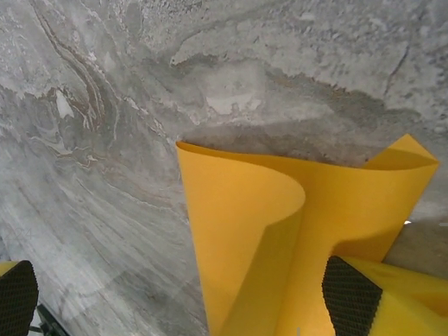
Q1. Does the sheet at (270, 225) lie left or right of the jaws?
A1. right

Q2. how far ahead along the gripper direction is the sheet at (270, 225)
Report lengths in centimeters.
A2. 1.3 cm

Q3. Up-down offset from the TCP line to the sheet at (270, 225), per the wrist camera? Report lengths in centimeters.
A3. up 0.6 cm

